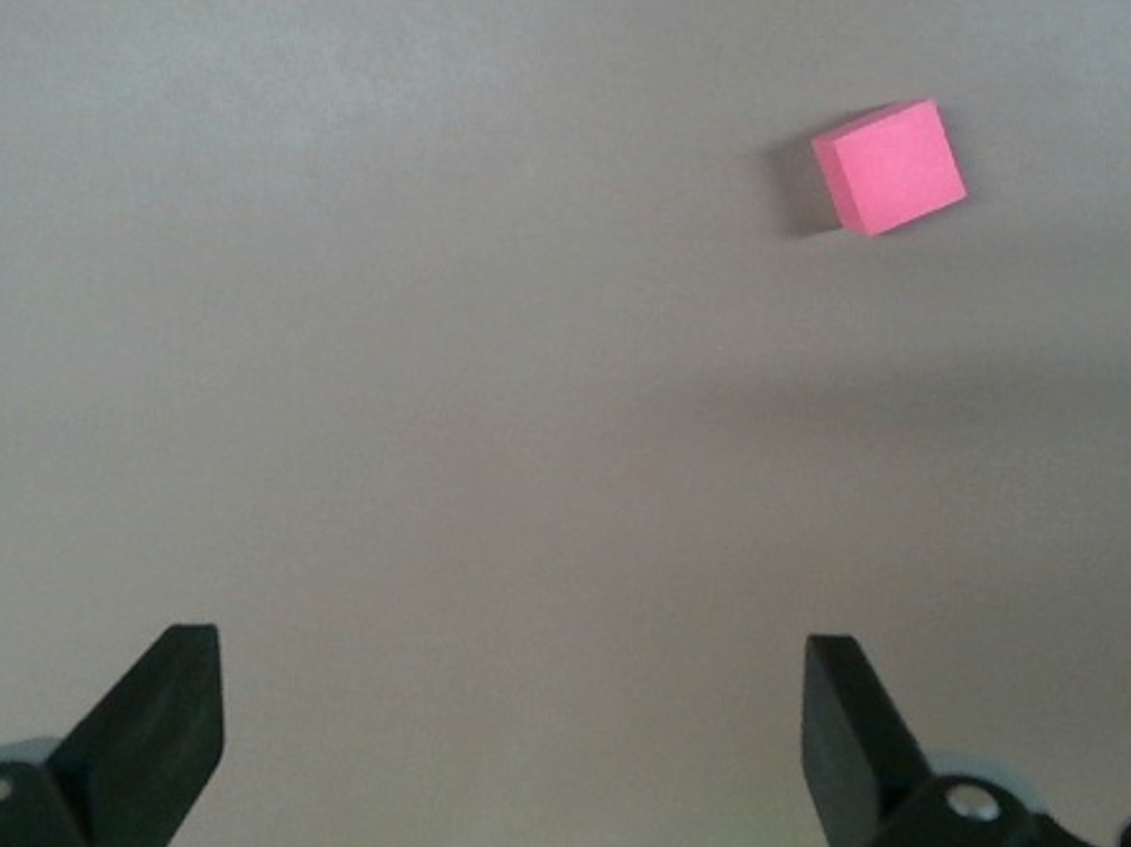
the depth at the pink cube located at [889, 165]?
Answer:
about 553 millimeters
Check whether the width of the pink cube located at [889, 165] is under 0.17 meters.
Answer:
yes
